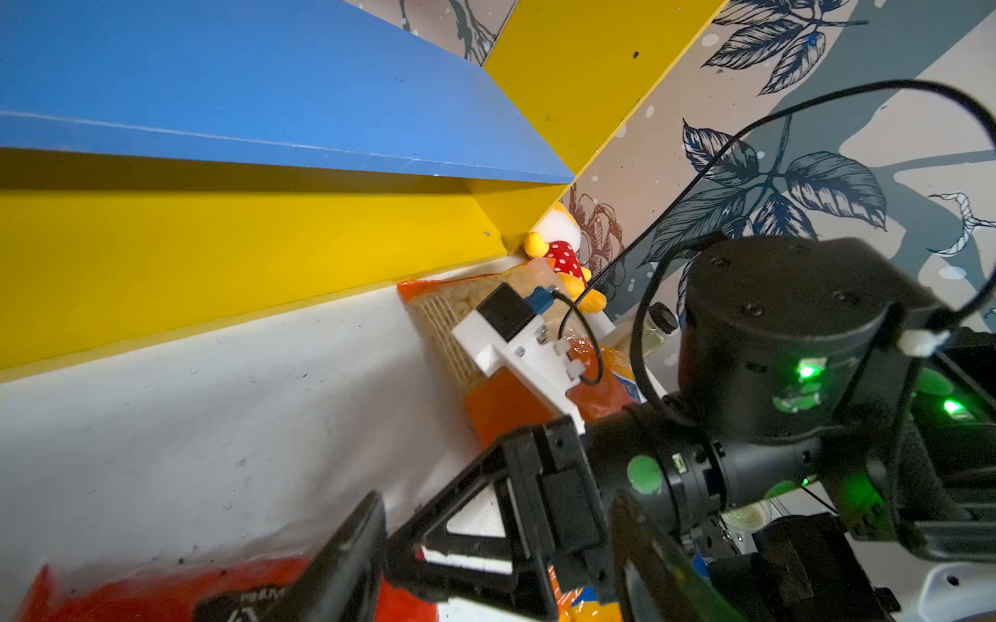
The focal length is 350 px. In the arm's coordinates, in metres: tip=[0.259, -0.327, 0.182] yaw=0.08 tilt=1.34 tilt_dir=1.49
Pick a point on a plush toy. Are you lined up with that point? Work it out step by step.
Plush toy: at (555, 236)
Where the gripper would land if it went straight down: (315, 610)
Error right in the image ~ 0.178 m
Error up in the image ~ 0.400 m
Image right, in the arm's axes = (cos(yaw), sin(yaw)) = (cos(0.08), sin(0.08)) = (0.997, 0.080)
Image up, in the arm's axes = (-sin(yaw), cos(yaw)) = (-0.080, 0.997)
Move = error right * image right + error up * image up = 0.178 * (0.997, 0.080) + 0.400 * (-0.080, 0.997) = (0.145, 0.413) m
Target = tip + move = (0.259, -0.327) + (0.145, 0.413) = (0.404, 0.086) m
Distance to move = sqrt(0.145**2 + 0.413**2) = 0.438 m
Lined up (within 0.02 m)? 0.438 >= 0.02, so no
